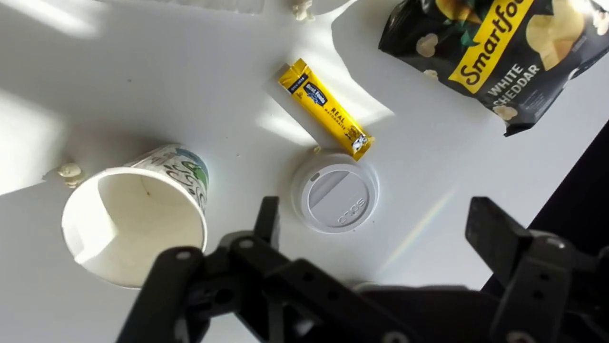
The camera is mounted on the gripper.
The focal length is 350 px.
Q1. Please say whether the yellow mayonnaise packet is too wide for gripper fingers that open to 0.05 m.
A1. No

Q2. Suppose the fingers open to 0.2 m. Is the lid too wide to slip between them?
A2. No

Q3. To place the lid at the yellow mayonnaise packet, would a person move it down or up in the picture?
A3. up

